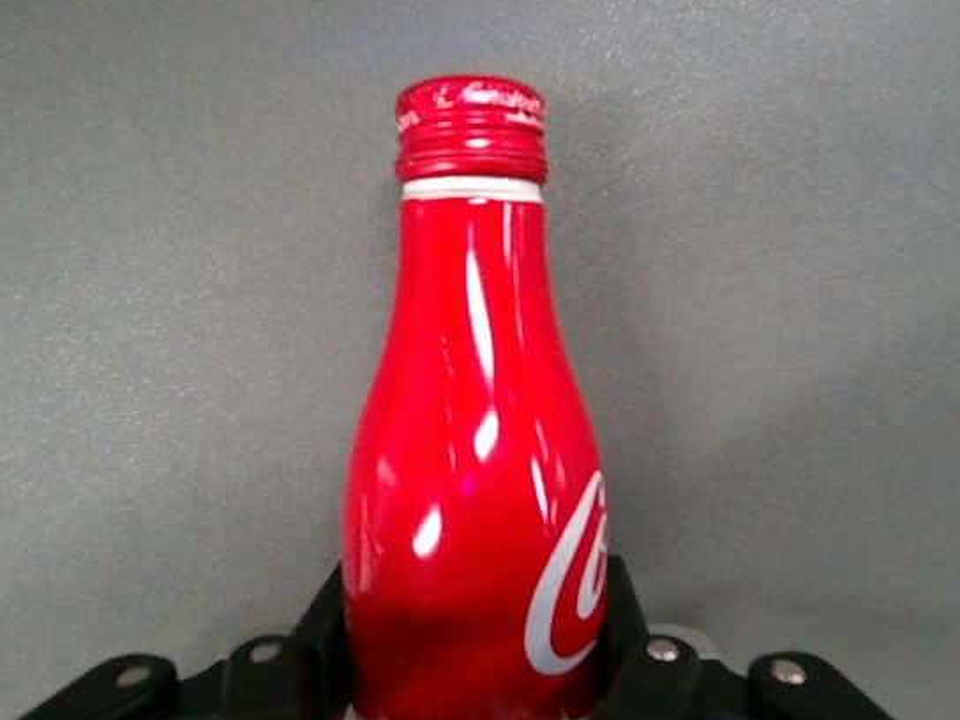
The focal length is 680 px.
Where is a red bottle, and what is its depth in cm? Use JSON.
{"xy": [475, 500], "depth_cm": 11.0}
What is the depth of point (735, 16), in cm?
14.9
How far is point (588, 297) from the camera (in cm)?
15.4
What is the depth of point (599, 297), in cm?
15.4
